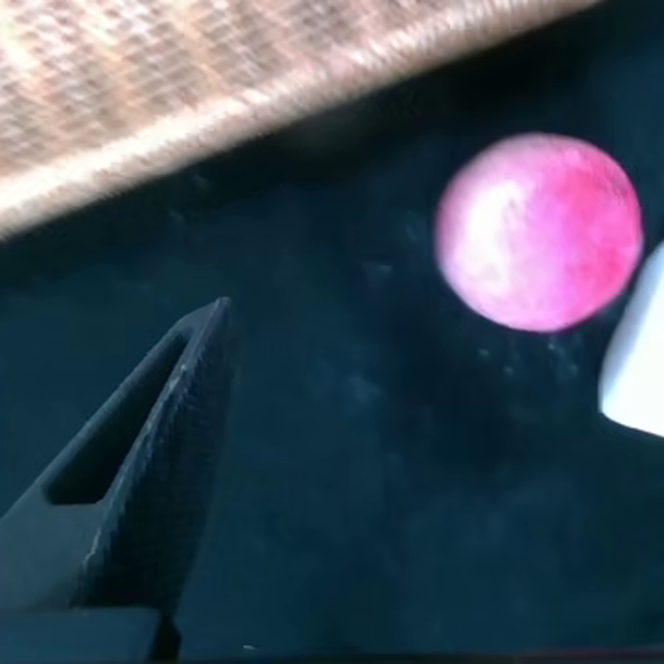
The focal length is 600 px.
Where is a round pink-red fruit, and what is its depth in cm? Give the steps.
Location: (537, 213)
Opposite edges: (538, 135), (538, 331)
Span in the image = 331 − 135 = 196 px
Actual span ≈ 6.5 cm
Distance from the camera = focal length × actual span ÷ span in the image = 600 × 6.5 ÷ 196 = 19.9 cm
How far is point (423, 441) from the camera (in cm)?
26.8
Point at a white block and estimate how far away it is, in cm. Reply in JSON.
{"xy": [652, 403], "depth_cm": 25.3}
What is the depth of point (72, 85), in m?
0.209
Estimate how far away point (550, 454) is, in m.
0.277
